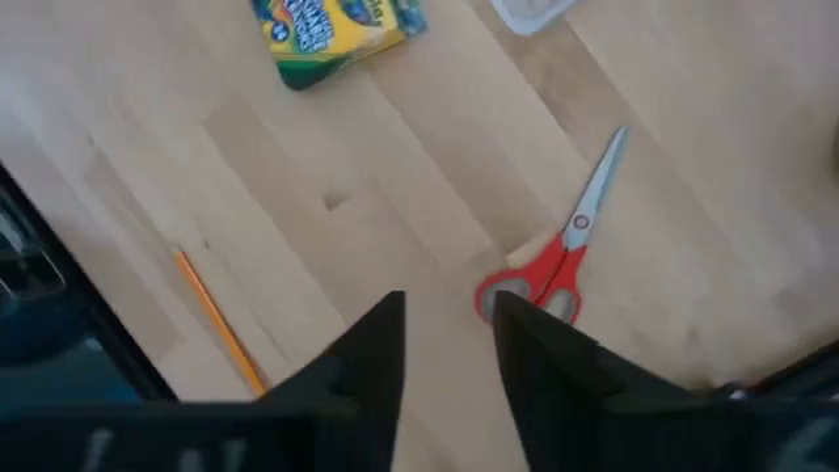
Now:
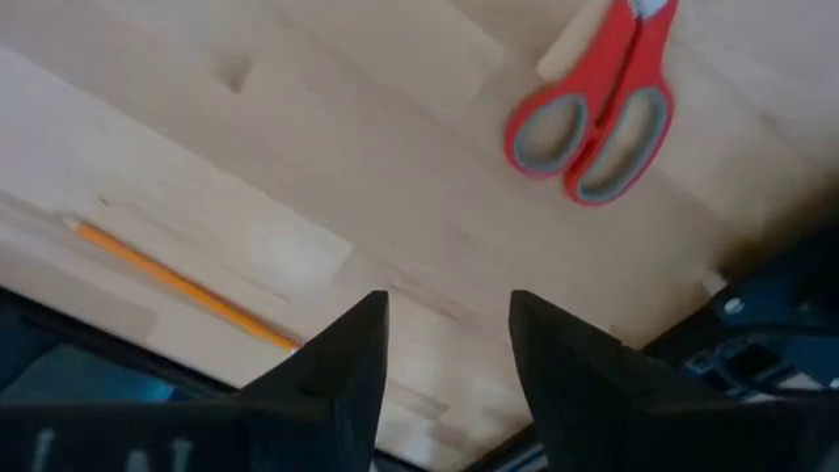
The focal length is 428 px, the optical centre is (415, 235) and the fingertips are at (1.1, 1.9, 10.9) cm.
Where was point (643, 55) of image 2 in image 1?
[565, 270]
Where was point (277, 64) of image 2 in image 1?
[359, 204]
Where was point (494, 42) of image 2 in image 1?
[487, 236]
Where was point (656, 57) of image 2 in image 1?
[572, 273]
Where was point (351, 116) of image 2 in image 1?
[389, 248]
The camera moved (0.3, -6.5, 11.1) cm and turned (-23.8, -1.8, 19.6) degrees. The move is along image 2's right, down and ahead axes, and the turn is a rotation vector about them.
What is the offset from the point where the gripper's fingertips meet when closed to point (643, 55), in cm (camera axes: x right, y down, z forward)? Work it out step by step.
Same point in image 1: (565, 270)
Lens distortion: small
Without the rotation = (565, 270) rotated by (23.8, 1.8, -19.6) degrees = (564, 27)
Parallax in x = 564 − 643 = -79 px
Pixels from centre = 564 − 415 = 149 px
Depth = (focal length × move right − pixels from centre × move ahead) / parallax = (428 × 0.3 − 149 × 11.1) / (-79) = (128.4 − 1653.9) / (-79) = -1525.5 / (-79) = 19.3 cm
Right of the camera = (x − centre x) × depth / focal length = (643 − 415) × 19.3 / 428 = 10.3 cm
Down from the camera = (y − centre y) × depth / focal length = (55 − 235) × 19.3 / 428 = -8.1 cm
From the fingertips = (right, down, depth) − fingertips = (10.3, -8.1, 19.3) − (1.1, 1.9, 10.9) = (9.2, -10.0, 8.4) cm
Is that point where the fingertips would close? no
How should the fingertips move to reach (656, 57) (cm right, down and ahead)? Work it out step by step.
Same point in image 1: (572, 273)
Lens distortion: small
Without the rotation = (572, 273) rotated by (23.8, 1.8, -19.6) degrees = (572, 28)
Parallax in x = 572 − 656 = -84 px
Pixels from centre = 572 − 415 = 157 px
Depth = (focal length × move right − pixels from centre × move ahead) / parallax = (428 × 0.3 − 157 × 11.1) / (-84) = (128.4 − 1742.7) / (-84) = -1614.3 / (-84) = 19.2 cm
Right of the camera = (x − centre x) × depth / focal length = (656 − 415) × 19.2 / 428 = 10.8 cm
Down from the camera = (y − centre y) × depth / focal length = (57 − 235) × 19.2 / 428 = -8.0 cm
From the fingertips = (right, down, depth) − fingertips = (10.8, -8.0, 19.2) − (1.1, 1.9, 10.9) = (9.7, -9.9, 8.3) cm
Is that point where the fingertips would close? no
